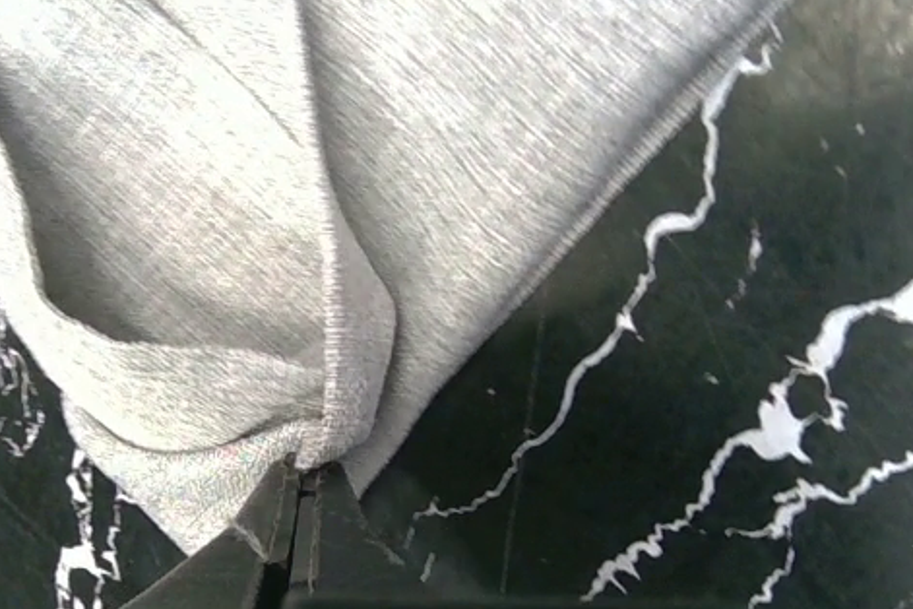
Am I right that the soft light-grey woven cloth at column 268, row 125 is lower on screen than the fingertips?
no
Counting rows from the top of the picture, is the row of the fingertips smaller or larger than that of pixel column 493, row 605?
smaller
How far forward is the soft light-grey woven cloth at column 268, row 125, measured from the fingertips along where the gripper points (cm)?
5.4 cm
